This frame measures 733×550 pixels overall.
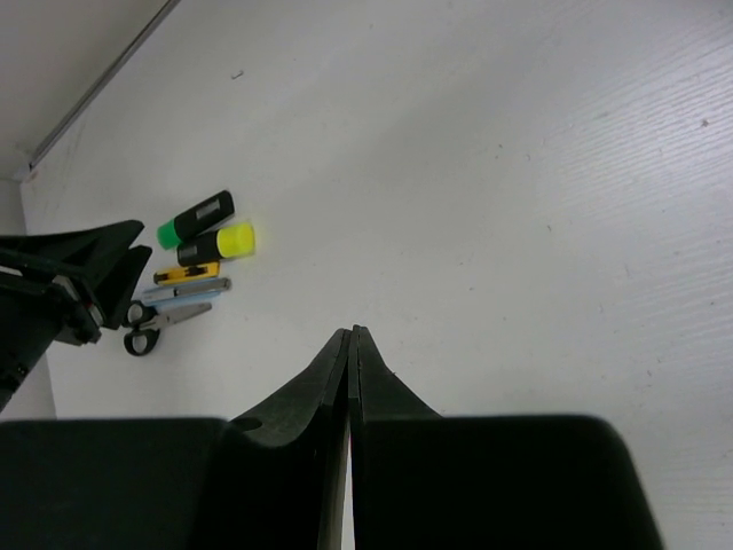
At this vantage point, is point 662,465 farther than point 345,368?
Yes

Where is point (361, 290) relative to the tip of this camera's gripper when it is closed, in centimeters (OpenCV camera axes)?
(0.0, -1.0, 19.2)

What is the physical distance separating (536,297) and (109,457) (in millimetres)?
266

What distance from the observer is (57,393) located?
65.1cm

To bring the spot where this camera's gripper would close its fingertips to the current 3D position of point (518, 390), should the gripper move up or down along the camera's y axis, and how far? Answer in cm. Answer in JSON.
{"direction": "down", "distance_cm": 4.9}

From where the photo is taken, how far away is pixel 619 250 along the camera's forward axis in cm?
24.4

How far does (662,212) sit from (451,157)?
126 mm

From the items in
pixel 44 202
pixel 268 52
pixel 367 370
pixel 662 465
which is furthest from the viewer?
pixel 44 202

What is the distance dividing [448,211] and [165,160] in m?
0.33

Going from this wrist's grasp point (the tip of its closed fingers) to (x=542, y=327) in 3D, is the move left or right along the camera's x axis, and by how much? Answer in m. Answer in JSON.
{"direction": "right", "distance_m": 0.108}

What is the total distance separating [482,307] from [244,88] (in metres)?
0.29

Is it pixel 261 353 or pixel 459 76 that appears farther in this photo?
pixel 261 353

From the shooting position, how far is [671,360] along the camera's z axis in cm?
23.2

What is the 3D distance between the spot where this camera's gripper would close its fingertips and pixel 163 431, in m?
0.12

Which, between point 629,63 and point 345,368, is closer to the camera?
point 345,368

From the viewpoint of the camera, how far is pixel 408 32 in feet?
1.02

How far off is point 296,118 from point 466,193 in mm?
166

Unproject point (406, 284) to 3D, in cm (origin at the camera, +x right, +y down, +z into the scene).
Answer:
(2.6, 0.5, 31.9)

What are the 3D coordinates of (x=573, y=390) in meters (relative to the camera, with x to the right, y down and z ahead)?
(0.118, 0.064, 0.259)

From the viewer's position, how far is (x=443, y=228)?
0.30 m

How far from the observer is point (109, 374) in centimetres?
56.3

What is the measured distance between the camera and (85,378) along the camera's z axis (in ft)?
1.97

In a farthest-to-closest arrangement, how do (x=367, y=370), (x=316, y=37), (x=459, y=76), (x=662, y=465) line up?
(x=316, y=37)
(x=459, y=76)
(x=662, y=465)
(x=367, y=370)

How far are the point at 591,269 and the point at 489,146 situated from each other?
97mm

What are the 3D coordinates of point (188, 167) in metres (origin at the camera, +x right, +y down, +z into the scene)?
(-0.183, -0.112, 0.457)

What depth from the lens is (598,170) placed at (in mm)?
248

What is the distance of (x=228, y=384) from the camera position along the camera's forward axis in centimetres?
43.2
